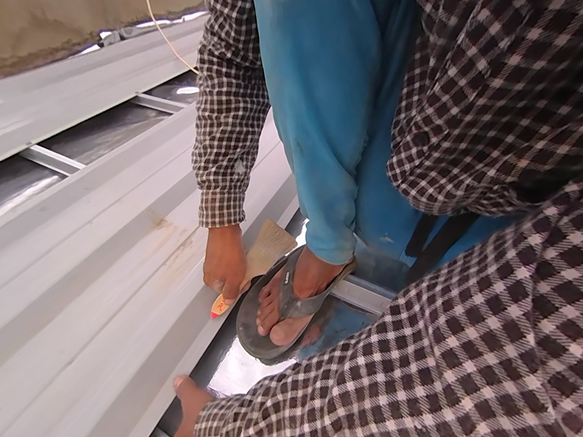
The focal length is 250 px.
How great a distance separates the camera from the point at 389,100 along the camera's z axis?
0.765ft

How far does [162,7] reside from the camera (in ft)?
4.514

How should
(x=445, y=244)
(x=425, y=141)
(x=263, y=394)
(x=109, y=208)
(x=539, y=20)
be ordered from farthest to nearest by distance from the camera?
1. (x=109, y=208)
2. (x=445, y=244)
3. (x=263, y=394)
4. (x=425, y=141)
5. (x=539, y=20)

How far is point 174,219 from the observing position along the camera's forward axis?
0.529 metres

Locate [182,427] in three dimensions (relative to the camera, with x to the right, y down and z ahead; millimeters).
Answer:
(-122, 233, 275)

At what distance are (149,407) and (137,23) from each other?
169.4cm

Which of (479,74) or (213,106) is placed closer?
(479,74)

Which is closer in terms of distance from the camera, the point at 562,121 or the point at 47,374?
the point at 562,121

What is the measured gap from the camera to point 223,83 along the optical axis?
30.0 cm

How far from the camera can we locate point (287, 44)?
19.2 centimetres

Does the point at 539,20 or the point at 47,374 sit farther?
the point at 47,374

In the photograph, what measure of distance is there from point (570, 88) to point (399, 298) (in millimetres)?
147

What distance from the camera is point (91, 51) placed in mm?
1158

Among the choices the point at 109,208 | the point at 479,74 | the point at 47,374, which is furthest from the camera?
the point at 109,208

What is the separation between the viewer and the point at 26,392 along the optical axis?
32.6 cm

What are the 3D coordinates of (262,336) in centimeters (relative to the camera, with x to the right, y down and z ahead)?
(-4.6, 18.6, 38.8)

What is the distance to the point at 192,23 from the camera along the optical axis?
1.502 meters

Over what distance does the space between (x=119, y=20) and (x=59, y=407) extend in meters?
1.607

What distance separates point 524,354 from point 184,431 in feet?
1.072

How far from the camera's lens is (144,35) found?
4.223 ft

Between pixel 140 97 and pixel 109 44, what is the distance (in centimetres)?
54.8

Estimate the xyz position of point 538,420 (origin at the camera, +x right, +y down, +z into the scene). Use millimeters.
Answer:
(93, 76, 93)

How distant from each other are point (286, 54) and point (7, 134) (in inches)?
37.98
